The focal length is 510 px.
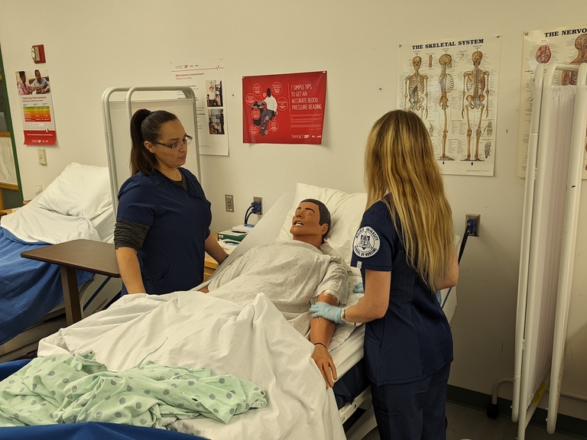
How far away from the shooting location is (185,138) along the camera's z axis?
2088mm

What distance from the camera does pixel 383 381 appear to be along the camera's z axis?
1.52m

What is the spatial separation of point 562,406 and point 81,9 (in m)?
3.67

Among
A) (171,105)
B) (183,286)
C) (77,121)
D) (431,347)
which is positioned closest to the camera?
(431,347)

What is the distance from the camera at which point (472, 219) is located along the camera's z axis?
7.47 feet

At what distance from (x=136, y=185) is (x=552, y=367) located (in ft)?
5.45

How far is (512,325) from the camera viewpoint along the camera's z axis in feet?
7.54

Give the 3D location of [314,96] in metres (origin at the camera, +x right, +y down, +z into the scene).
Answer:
(0.11, -0.64, 2.63)

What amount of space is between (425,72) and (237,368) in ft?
5.23

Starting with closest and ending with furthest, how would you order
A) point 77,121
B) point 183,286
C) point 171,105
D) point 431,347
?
point 431,347
point 183,286
point 171,105
point 77,121

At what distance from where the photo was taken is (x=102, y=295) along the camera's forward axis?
3.36 metres

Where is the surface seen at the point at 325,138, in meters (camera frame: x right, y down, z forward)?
(0.17, -0.42, 2.66)

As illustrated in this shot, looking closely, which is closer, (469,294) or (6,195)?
(469,294)

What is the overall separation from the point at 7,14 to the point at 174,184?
291 centimetres

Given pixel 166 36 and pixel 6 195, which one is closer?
pixel 166 36

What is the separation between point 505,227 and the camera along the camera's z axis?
2223mm

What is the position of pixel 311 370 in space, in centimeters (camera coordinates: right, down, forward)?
(5, 41, 138)

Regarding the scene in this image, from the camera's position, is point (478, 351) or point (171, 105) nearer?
point (478, 351)

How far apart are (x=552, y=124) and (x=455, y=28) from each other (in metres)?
0.78

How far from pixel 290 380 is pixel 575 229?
4.35 ft

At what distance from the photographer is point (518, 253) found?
2.22 m

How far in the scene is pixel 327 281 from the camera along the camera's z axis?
185 cm

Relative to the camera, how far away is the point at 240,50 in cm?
284
